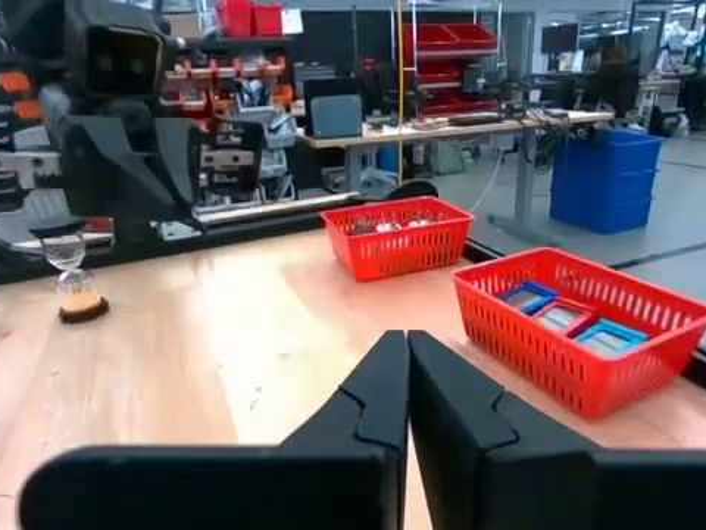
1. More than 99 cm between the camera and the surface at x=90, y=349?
no
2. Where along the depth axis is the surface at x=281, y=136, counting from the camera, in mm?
2094
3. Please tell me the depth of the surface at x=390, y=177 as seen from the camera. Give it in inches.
150.6
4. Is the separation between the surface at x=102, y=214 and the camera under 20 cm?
no
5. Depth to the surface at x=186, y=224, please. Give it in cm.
67.7
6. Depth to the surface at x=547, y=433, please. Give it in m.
0.060
